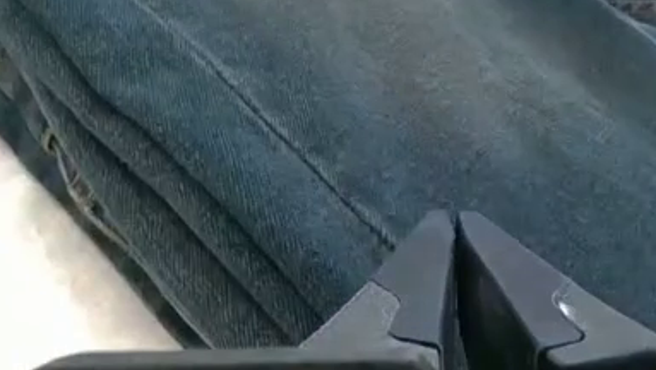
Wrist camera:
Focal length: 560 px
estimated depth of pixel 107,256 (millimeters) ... 200
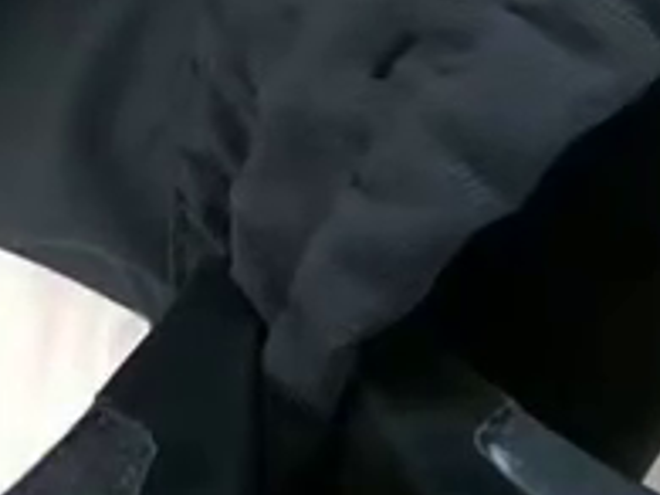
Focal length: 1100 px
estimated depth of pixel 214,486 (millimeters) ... 65
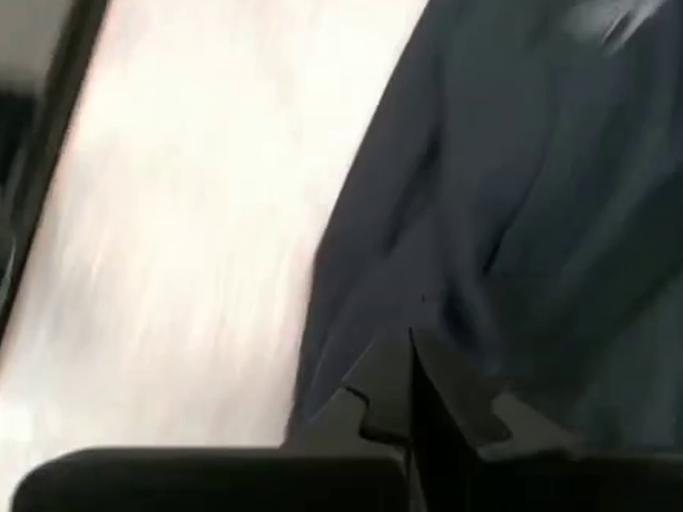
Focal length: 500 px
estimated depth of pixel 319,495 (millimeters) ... 34
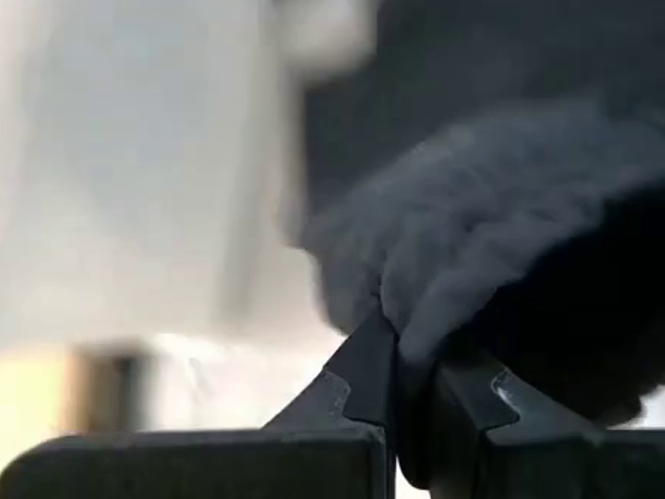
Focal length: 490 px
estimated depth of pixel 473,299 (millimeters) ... 92
